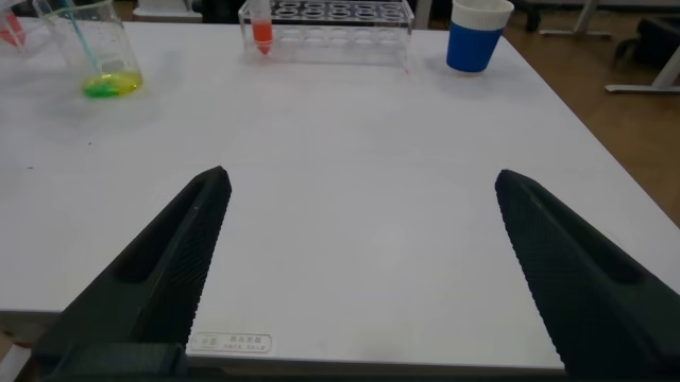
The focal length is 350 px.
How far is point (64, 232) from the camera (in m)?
0.278
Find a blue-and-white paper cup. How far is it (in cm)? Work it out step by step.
Position in the image: (480, 16)
Opposite edges: (449, 32), (499, 37)
Span in the image = √((499 − 449)² + (37 − 32)²) = 50 px
True span ≈ 6.5 cm
Distance = focal length × true span ÷ span in the image = 350 × 6.5 ÷ 50 = 45.5 cm
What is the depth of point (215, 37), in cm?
58.4
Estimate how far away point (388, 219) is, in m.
0.298
